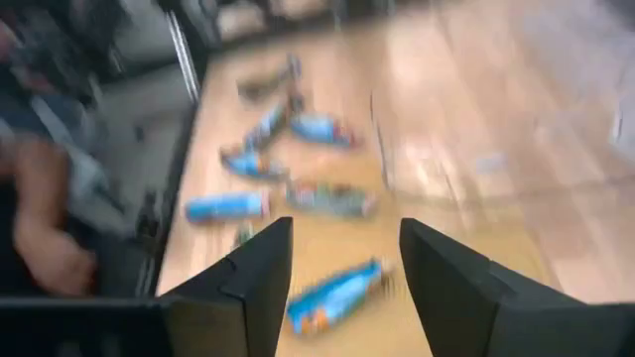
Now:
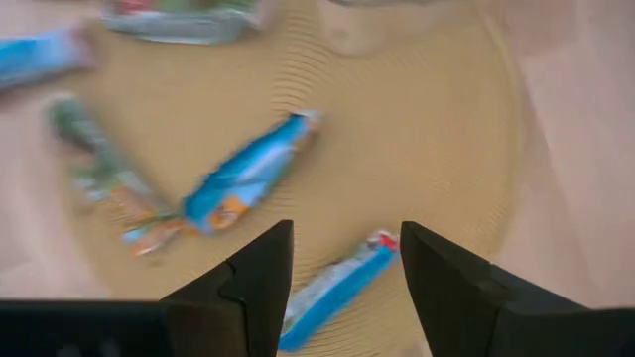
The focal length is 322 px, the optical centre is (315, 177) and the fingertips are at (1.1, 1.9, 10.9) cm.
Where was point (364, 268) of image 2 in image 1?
out of view
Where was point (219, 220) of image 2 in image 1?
[307, 329]
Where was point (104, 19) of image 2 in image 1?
[284, 196]
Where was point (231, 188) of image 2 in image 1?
[320, 305]
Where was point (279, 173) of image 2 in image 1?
[354, 303]
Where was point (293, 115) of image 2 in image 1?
[372, 259]
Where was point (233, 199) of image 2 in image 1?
[319, 315]
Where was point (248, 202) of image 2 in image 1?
[328, 321]
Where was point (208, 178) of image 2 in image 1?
[309, 293]
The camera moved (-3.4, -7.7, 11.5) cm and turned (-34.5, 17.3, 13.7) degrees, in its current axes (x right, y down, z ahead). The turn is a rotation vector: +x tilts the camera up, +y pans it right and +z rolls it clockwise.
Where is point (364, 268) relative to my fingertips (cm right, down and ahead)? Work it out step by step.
In image 1: out of view, so can't triangulate
Depth by eye ~ 21.7 cm
Right of the camera = (x - centre x) * depth / focal length = (364 - 315) * 21.7 / 322 = 3.3 cm
Down from the camera = (y - centre y) * depth / focal length = (268 - 177) * 21.7 / 322 = 6.1 cm
Offset = (right, down, depth) - fingertips = (3.3, 6.1, 21.7) - (1.1, 1.9, 10.9) = (2.2, 4.2, 10.8) cm
Between the fingers? no
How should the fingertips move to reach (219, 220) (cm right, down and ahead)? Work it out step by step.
In image 1: (307, 329)
Lens distortion: small
With the camera's turn undone = (307, 329) rotated by (34.5, -17.3, -13.7) degrees = (221, 136)
Disparity in y = 136 - 220 = -84 px
Pixels from centre = 136 - 177 = -41 px
Depth = (focal length * move down - pixels from centre * move ahead) / disparity = (322 * (-7.7) - (-41) * 11.5) / (-84) = (-2479.4 - (-471.5)) / (-84) = -2007.9 / (-84) = 23.9 cm
Right of the camera = (x - centre x) * depth / focal length = (219 - 315) * 23.9 / 322 = -7.1 cm
Down from the camera = (y - centre y) * depth / focal length = (220 - 177) * 23.9 / 322 = 3.2 cm
Offset = (right, down, depth) - fingertips = (-7.1, 3.2, 23.9) - (1.1, 1.9, 10.9) = (-8.2, 1.3, 13.0) cm
Between the fingers? no
